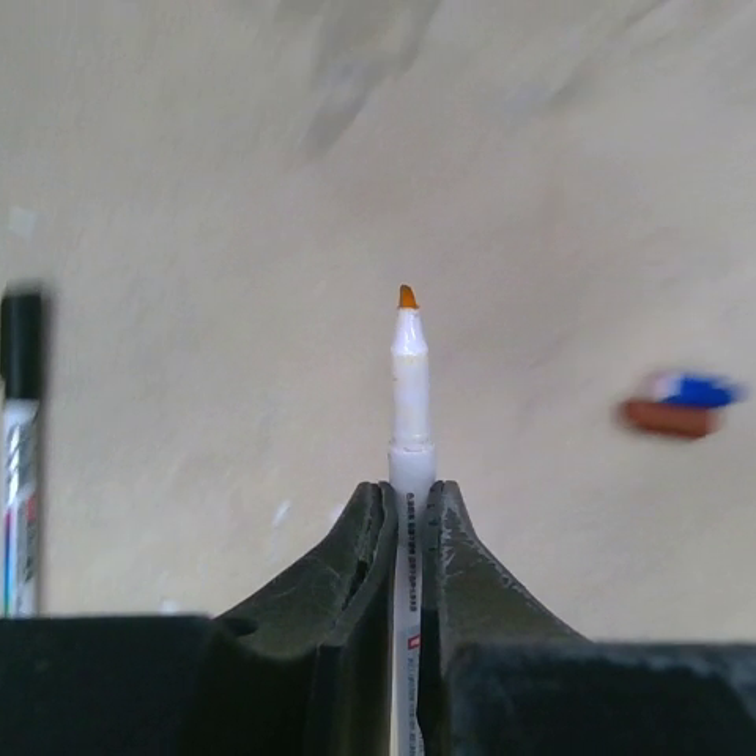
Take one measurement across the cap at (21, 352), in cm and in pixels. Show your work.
True size ≈ 3.9 cm
Edges: (21, 287), (21, 399)
Size in pixels = 399 - 287 = 112 px
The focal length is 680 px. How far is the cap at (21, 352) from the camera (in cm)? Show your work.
Depth = focal length * true size / size in pixels = 680 * 3.9 / 112 = 23.7 cm
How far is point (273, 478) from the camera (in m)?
0.256
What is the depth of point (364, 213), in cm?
26.4
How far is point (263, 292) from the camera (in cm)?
25.6
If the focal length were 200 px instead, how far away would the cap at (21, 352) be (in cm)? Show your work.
Depth = focal length * true size / size in pixels = 200 * 3.9 / 112 = 7.0 cm
